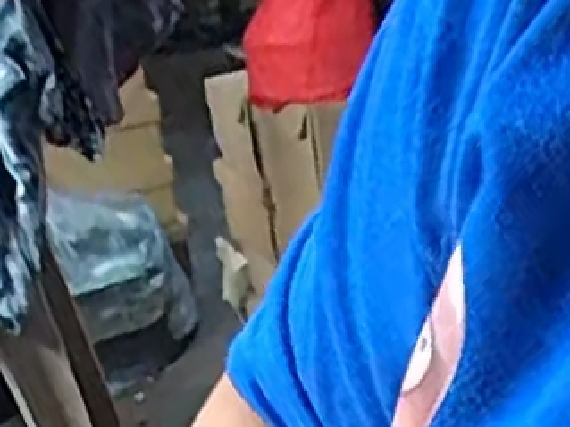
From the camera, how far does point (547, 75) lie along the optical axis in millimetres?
197

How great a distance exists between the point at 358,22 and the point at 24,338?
45.1cm

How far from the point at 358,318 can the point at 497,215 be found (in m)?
0.102

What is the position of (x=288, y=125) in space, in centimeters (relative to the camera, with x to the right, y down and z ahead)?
(0.4, -8.8, 113.5)

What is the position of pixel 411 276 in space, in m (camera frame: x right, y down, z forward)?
(0.029, 0.015, 0.255)

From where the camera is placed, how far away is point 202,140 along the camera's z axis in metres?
2.274

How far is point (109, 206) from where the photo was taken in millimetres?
1754

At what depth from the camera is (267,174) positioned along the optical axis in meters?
1.233

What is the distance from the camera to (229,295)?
1.608 metres

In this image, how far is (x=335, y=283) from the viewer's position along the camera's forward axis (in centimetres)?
30.3

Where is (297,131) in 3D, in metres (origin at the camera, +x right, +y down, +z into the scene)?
(0.013, -0.082, 1.125)

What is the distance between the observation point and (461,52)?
227 millimetres

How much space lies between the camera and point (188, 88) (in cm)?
227.6

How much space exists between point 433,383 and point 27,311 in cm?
89.3

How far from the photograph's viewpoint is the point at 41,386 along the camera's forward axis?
3.594 feet

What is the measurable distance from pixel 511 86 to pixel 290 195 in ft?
3.337

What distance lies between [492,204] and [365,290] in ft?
0.297
